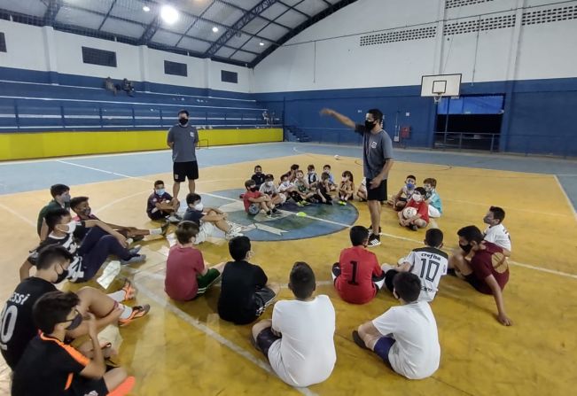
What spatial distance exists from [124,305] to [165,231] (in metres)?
2.45

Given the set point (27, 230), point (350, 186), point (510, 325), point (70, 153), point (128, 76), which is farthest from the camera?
point (128, 76)

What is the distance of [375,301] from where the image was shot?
4.01 meters

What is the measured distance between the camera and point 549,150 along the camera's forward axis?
1997 cm

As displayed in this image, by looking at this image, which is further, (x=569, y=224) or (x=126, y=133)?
(x=126, y=133)

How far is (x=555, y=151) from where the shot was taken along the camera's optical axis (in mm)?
19812

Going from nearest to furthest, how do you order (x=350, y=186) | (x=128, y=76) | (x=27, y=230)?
(x=27, y=230) → (x=350, y=186) → (x=128, y=76)

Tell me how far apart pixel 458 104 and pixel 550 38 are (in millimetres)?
6644

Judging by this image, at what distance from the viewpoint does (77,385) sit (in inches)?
87.2

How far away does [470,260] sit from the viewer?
4.05m

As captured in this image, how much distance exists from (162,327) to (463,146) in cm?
2665

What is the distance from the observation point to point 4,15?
1880cm

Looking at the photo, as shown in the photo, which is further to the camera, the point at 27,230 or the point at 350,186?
the point at 350,186

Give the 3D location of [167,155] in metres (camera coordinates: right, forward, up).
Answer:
(-6.14, 17.53, 2.17)

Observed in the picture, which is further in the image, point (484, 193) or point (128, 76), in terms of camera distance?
point (128, 76)

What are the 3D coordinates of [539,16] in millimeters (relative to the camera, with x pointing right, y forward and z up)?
(13823, 18969, 10013)

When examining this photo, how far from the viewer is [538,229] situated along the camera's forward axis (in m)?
6.62

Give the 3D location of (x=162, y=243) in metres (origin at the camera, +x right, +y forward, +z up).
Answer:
(-2.10, 5.74, -0.75)

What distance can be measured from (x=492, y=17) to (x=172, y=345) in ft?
80.5

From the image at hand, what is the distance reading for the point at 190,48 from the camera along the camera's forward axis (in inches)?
1099

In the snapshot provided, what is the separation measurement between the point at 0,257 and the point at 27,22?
21.2m

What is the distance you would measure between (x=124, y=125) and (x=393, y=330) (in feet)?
71.1

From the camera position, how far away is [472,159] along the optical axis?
17828 millimetres
